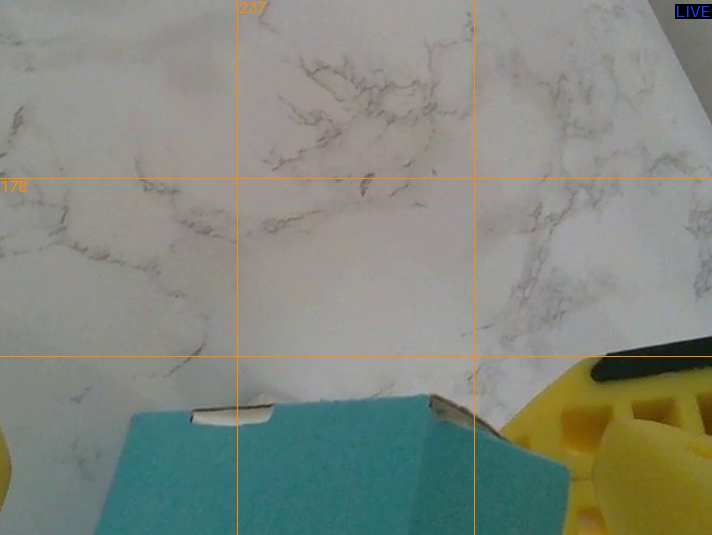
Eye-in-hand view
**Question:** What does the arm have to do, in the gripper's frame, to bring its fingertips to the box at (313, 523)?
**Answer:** right 0.1 inches / down 0.5 inches / back 0.2 inches

